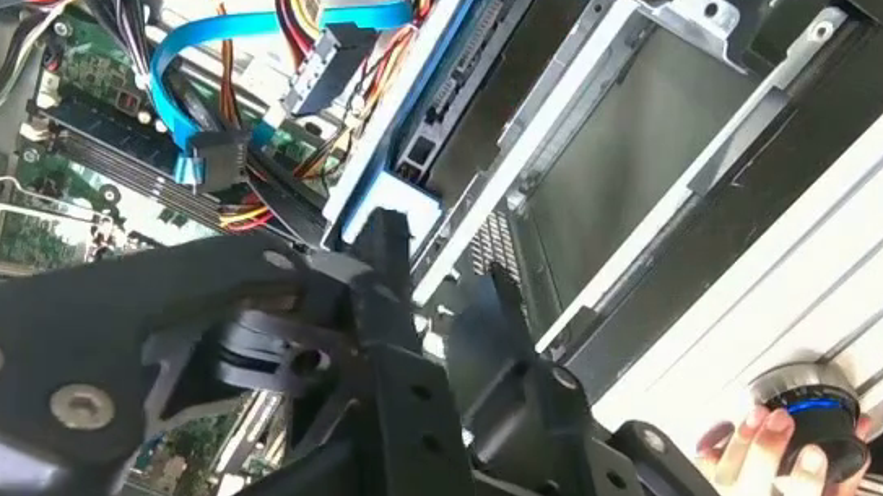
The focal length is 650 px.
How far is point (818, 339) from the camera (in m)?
0.402
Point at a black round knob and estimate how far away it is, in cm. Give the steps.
Location: (813, 391)
Edge pixels: (794, 365), (834, 482)
Apparent span = sqrt((834 - 794)^2 + (482 - 365)^2) = 124 px
Real span ≈ 7.3 cm
Distance from the camera = focal length * real span / apparent span = 650 * 7.3 / 124 = 38.3 cm
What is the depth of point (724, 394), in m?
0.428
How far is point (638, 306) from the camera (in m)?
0.189
